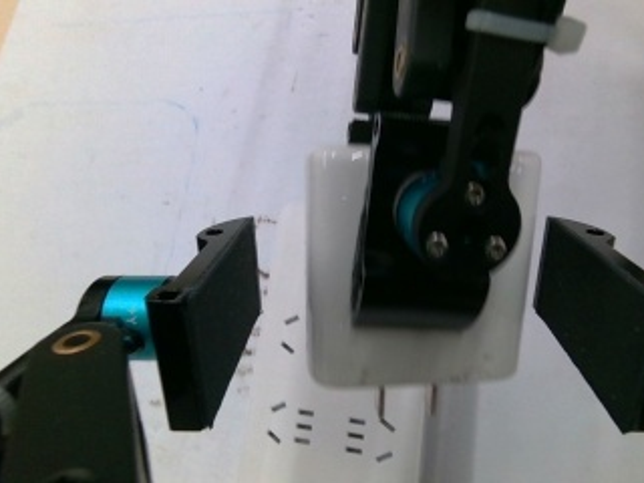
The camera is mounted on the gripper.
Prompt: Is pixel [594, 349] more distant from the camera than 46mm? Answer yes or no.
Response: yes

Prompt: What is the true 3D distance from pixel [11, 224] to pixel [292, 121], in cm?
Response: Straight line: 21.7cm.

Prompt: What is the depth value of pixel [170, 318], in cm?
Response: Depth: 7.1cm.

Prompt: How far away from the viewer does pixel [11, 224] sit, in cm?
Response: 33.1cm from the camera.

